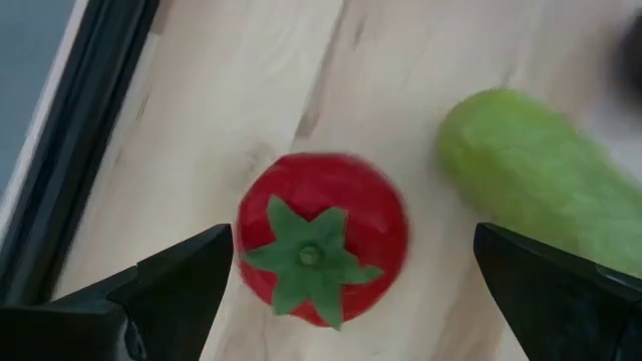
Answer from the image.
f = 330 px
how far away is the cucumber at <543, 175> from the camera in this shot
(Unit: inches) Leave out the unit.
4.8
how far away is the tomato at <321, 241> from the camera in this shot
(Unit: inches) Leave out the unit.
4.1
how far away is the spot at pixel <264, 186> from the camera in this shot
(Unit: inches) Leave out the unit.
4.6
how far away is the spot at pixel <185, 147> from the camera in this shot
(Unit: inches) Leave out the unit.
6.8
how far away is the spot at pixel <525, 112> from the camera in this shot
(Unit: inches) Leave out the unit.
4.9
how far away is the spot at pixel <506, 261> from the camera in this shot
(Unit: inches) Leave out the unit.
3.5
